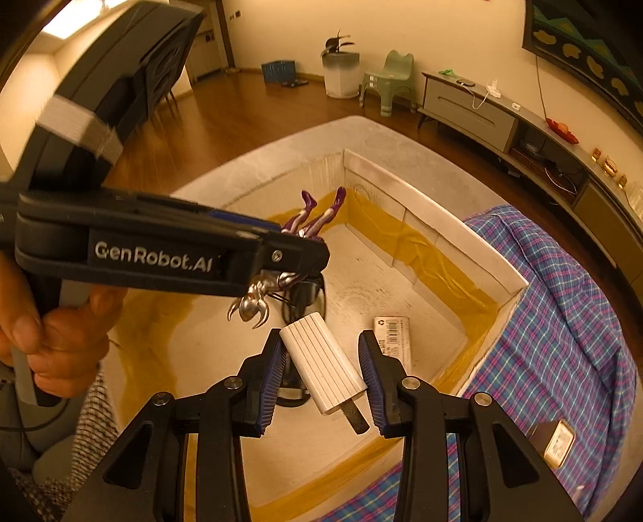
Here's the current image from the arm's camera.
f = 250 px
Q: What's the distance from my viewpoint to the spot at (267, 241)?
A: 0.10 m.
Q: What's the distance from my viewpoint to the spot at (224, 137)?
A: 1.57 m.
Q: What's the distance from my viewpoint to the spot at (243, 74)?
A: 3.06 m.
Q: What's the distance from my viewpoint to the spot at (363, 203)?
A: 0.27 m.
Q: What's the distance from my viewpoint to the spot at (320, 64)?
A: 2.02 m.
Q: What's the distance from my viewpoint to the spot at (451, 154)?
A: 1.25 m.
